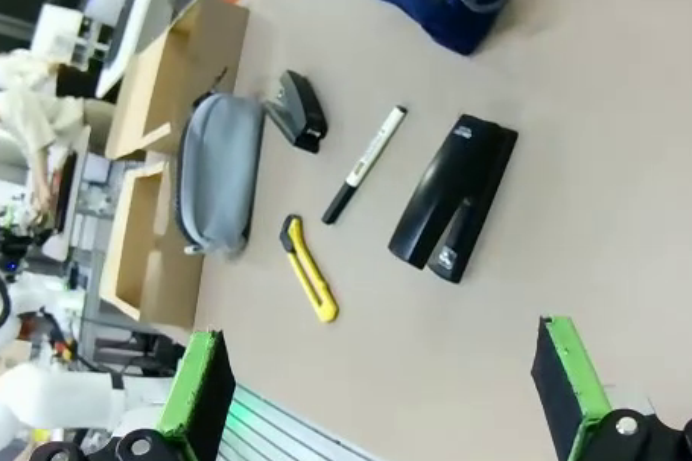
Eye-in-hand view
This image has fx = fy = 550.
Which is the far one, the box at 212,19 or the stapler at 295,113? the box
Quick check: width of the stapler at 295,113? It's about 5.4 cm across.
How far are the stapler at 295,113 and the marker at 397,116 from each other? Estimated: 15.1 cm.
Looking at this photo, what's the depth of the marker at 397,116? I'd say 49.8 cm.
